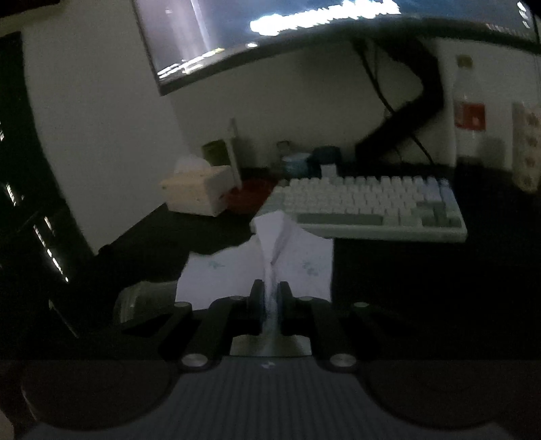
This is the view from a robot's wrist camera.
Operator: Tell me if the tissue box seen at column 200, row 191 would slide into a 3.6 centimeters opening without touching the sides.
Robot: no
Operator: Check which of the keyboard seen at column 406, row 208 and the tissue box seen at column 200, row 191 is farther from the camera.
Robot: tissue box
